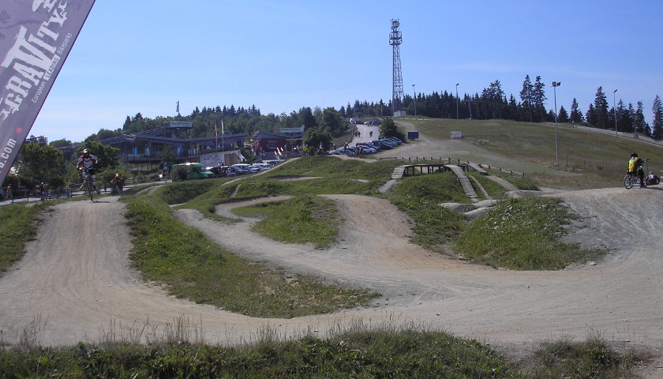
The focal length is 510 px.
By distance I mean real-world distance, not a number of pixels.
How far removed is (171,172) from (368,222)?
37.4m

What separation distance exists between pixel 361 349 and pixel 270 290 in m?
5.81

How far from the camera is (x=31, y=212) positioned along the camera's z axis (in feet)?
57.3

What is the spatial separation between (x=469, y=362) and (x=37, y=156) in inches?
1612

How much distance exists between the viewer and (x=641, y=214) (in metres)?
18.7

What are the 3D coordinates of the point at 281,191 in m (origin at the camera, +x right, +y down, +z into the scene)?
(-3.80, 0.15, 38.69)

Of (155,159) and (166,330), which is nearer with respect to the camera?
(166,330)

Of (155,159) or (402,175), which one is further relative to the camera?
(155,159)

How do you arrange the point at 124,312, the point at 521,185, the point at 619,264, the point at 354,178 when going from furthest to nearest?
the point at 354,178, the point at 521,185, the point at 619,264, the point at 124,312

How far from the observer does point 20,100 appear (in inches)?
249

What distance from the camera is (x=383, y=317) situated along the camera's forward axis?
9359 mm

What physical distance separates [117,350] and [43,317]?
155 inches

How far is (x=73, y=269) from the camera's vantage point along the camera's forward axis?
13.3 metres

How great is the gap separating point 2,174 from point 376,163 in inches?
1765

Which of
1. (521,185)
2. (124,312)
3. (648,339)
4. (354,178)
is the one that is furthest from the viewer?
(354,178)

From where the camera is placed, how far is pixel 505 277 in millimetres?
13383

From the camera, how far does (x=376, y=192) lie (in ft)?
106

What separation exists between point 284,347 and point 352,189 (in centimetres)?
3020

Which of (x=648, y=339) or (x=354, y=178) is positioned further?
(x=354, y=178)

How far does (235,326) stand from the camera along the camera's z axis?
8.52 metres

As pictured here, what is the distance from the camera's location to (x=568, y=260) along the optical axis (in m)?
15.2

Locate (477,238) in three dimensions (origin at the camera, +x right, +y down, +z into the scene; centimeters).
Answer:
(546, 184, 1905)

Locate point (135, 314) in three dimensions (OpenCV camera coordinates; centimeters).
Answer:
(-367, 234, 956)
